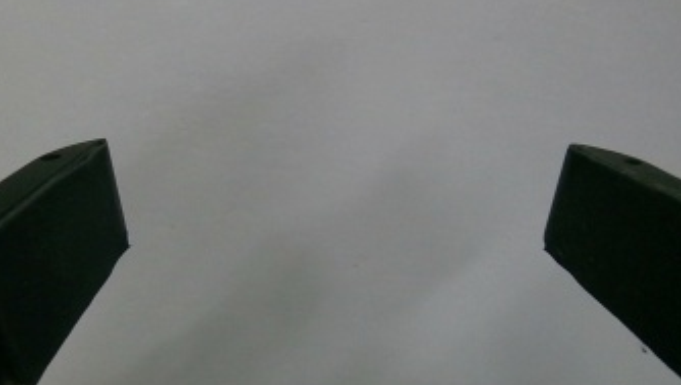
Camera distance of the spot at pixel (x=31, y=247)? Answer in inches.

approximately 2.4 inches

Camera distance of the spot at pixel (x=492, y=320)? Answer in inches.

approximately 5.8 inches

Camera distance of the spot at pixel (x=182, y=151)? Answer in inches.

approximately 6.4 inches

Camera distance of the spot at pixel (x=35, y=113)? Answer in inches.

approximately 6.5 inches

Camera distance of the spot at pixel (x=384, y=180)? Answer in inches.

approximately 6.5 inches

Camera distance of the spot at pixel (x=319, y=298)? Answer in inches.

approximately 5.8 inches

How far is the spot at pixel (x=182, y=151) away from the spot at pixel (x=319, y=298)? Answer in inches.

approximately 3.0 inches

